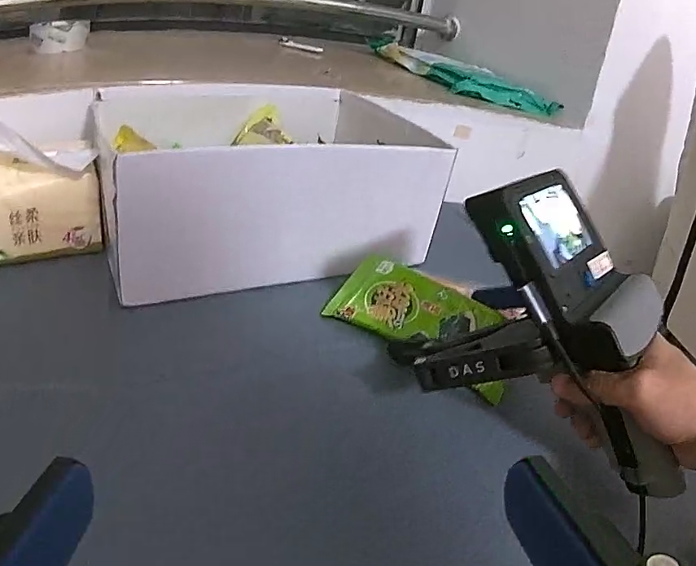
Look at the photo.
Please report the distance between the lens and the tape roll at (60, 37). 23.0 inches
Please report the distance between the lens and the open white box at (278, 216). 14.5 inches
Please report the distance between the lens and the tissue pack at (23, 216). 13.2 inches
